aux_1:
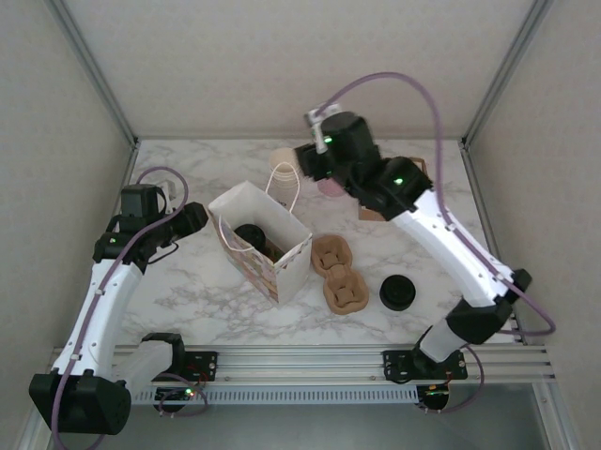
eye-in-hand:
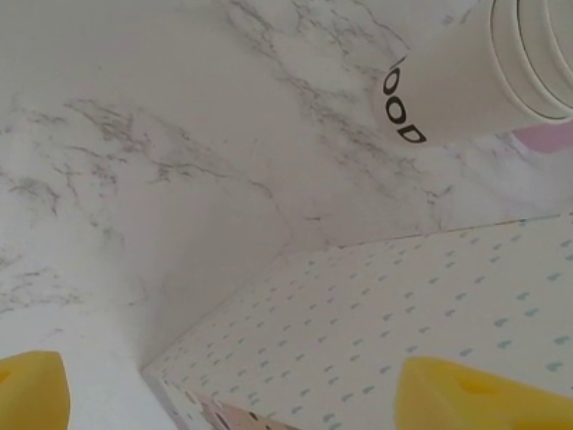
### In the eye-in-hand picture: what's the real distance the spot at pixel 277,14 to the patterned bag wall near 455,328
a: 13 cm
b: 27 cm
b: 27 cm

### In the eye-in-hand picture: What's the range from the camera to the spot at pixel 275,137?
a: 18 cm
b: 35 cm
b: 35 cm

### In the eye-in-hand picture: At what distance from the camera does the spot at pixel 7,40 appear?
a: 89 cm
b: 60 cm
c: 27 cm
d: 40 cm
c: 27 cm

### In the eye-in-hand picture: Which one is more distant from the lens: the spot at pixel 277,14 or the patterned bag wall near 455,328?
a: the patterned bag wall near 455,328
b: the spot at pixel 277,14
b: the spot at pixel 277,14

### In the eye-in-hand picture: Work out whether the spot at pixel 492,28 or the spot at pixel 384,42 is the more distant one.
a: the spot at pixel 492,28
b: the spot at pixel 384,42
b: the spot at pixel 384,42

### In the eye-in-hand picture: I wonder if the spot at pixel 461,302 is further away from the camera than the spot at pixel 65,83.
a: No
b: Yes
a: No

